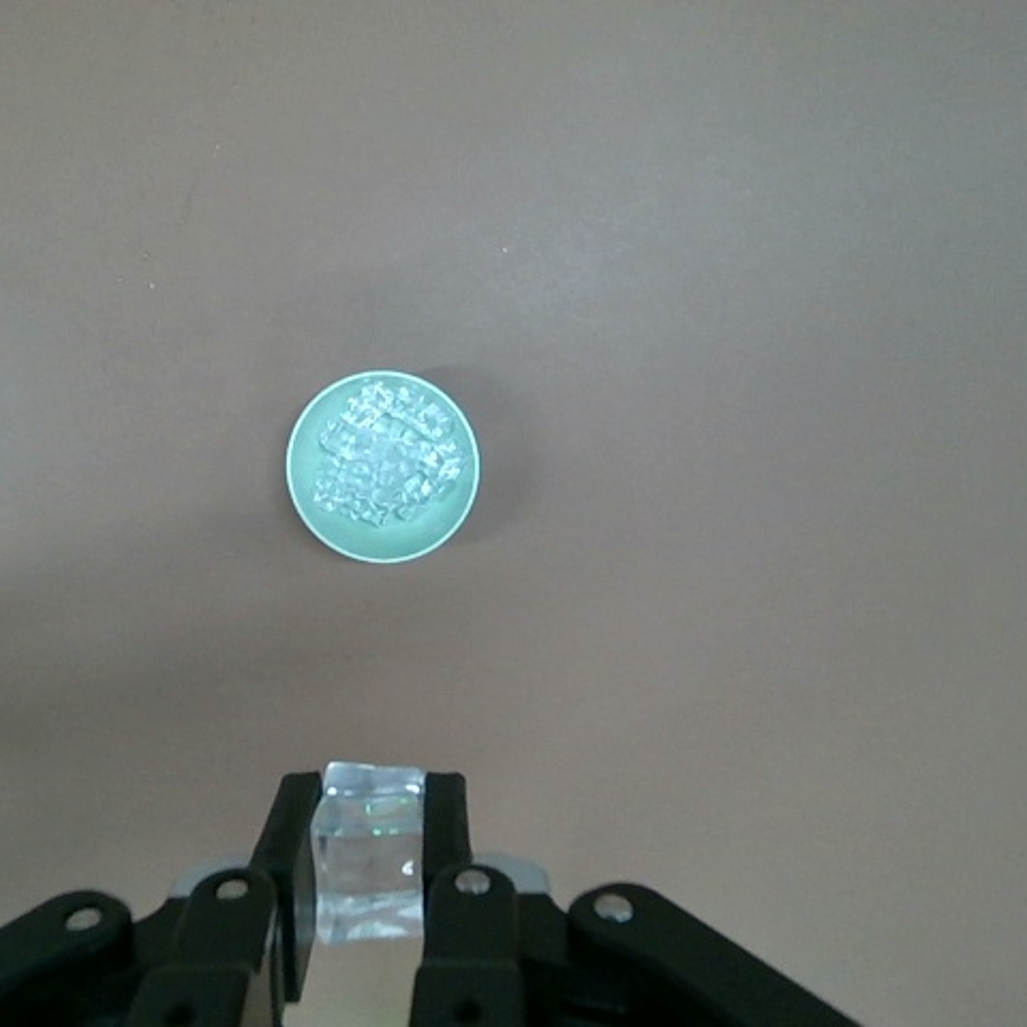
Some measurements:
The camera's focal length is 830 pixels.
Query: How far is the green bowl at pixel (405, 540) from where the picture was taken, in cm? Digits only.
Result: 60.2
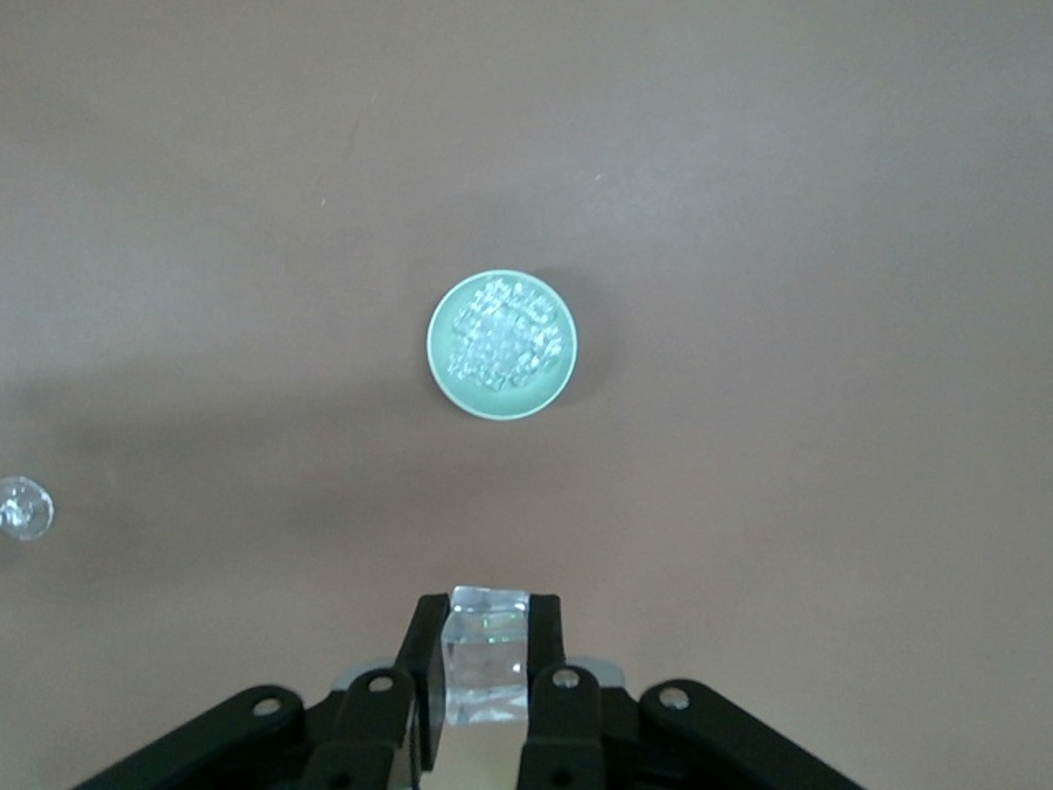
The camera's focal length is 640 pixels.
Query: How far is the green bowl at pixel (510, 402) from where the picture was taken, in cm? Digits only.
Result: 60.1
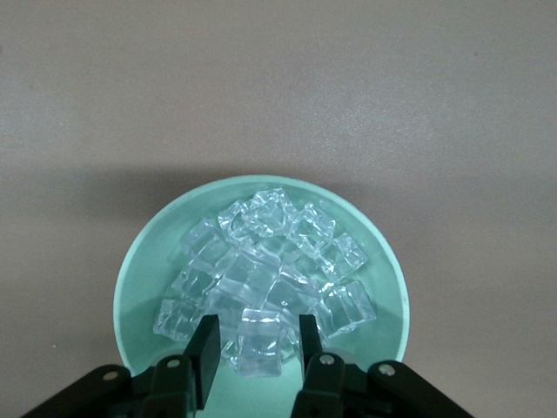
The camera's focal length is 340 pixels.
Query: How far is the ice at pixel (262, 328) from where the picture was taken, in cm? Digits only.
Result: 16.8
